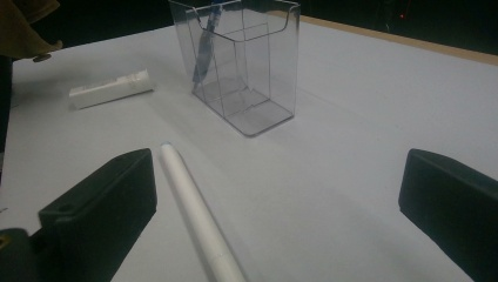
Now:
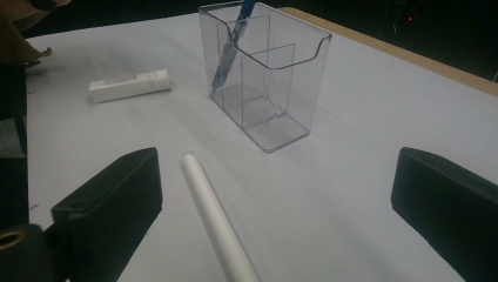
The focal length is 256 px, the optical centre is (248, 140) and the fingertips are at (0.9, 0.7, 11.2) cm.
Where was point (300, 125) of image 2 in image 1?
[283, 108]
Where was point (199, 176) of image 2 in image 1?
[176, 164]
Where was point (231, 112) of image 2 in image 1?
[213, 104]
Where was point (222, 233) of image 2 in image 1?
[198, 218]
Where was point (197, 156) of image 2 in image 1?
[175, 147]
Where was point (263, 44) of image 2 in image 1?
[238, 26]
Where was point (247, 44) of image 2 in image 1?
[221, 28]
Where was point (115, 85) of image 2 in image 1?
[96, 89]
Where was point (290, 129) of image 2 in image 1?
[273, 113]
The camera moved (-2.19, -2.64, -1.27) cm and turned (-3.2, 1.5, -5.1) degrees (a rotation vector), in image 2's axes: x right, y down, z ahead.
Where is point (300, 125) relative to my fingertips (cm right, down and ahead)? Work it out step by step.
Same point in image 1: (283, 108)
Lens distortion: small
Without the rotation = (283, 108) rotated by (3.2, -1.5, 5.1) degrees = (280, 96)
Parallax in y = 96 - 125 = -29 px
Pixels from centre = 96 - 140 = -44 px
Depth = (focal length * move down - pixels from centre * move ahead) / parallax = (256 * (-2.64) - (-44) * (-1.27)) / (-29) = (-675.84 - 55.88) / (-29) = -731.72 / (-29) = 25.2 cm
Right of the camera = (x - centre x) * depth / focal length = (300 - 248) * 25.2 / 256 = 5.1 cm
Down from the camera = (y - centre y) * depth / focal length = (125 - 140) * 25.2 / 256 = -1.5 cm
Offset = (right, down, depth) - fingertips = (5.1, -1.5, 25.2) - (0.9, 0.7, 11.2) = (4.2, -2.2, 14.0) cm
Between the fingers? no
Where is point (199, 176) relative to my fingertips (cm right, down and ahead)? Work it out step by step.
Same point in image 1: (176, 164)
Lens distortion: small
Without the rotation = (176, 164) rotated by (3.2, -1.5, 5.1) degrees = (168, 143)
Parallax in y = 143 - 176 = -33 px
Pixels from centre = 143 - 140 = 3 px
Depth = (focal length * move down - pixels from centre * move ahead) / parallax = (256 * (-2.64) - 3 * (-1.27)) / (-33) = (-675.84 - (-3.81)) / (-33) = -672.03 / (-33) = 20.4 cm
Right of the camera = (x - centre x) * depth / focal length = (199 - 248) * 20.4 / 256 = -3.9 cm
Down from the camera = (y - centre y) * depth / focal length = (176 - 140) * 20.4 / 256 = 2.9 cm
Offset = (right, down, depth) - fingertips = (-3.9, 2.9, 20.4) - (0.9, 0.7, 11.2) = (-4.8, 2.2, 9.2) cm
Between the fingers? no
